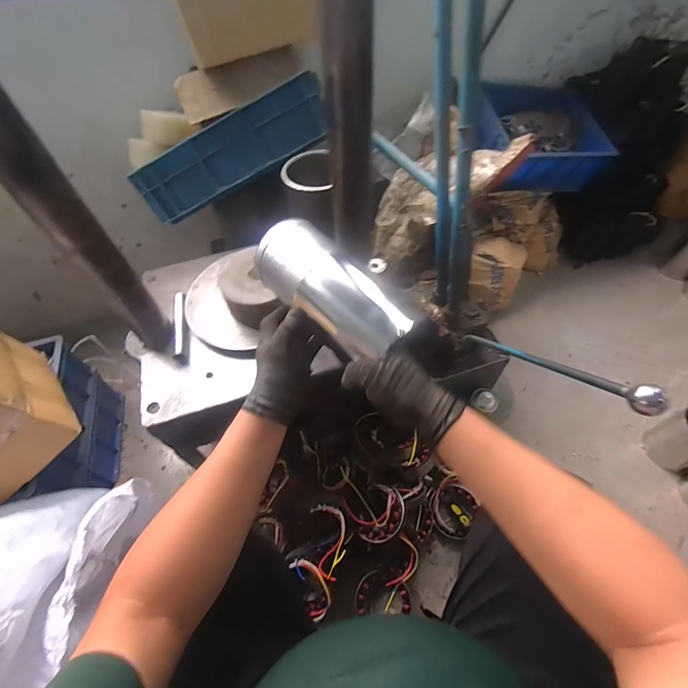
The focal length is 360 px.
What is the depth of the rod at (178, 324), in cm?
67.5
